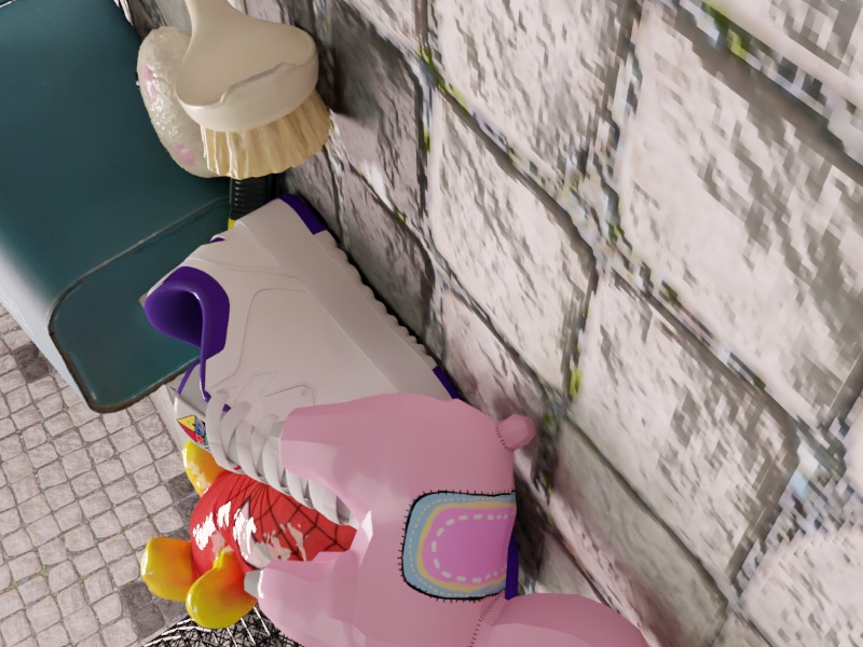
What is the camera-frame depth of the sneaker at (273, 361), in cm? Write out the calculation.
Edge pixels: (158, 281), (353, 522)
Physical span across the view ≈ 14.9 cm
Span in the image = √((353 - 158)² + (522 - 281)²) = 310 px
Focal length ≈ 990 px
Distance from the camera = focal length · physical span / span in the image = 990 · 14.9 / 310 = 47.6 cm
